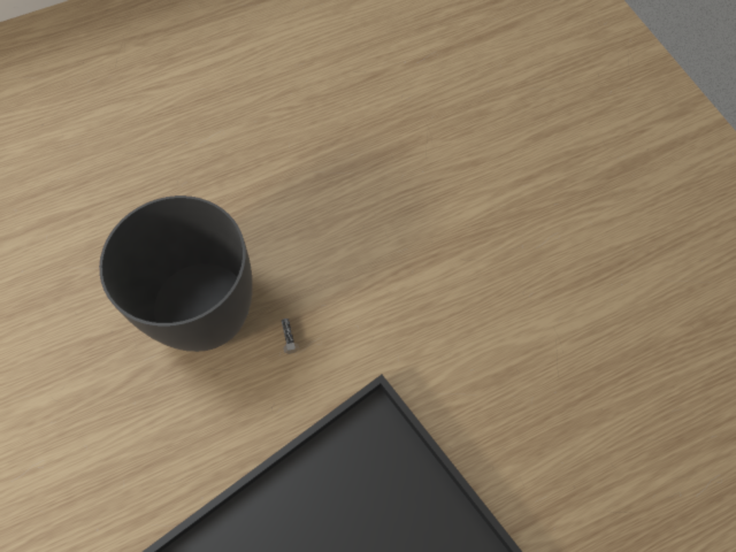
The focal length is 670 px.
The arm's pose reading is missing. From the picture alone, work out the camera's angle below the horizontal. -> about 66°
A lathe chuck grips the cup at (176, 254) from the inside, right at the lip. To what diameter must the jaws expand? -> about 9 cm
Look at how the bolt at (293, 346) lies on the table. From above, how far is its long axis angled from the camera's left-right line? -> about 76°
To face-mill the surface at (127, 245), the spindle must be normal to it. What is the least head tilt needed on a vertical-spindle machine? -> about 88°
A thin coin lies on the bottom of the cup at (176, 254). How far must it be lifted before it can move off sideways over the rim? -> about 8 cm
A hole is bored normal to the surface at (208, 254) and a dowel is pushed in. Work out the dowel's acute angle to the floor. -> about 14°
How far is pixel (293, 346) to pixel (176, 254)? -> about 11 cm
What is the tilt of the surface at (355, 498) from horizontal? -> about 0°
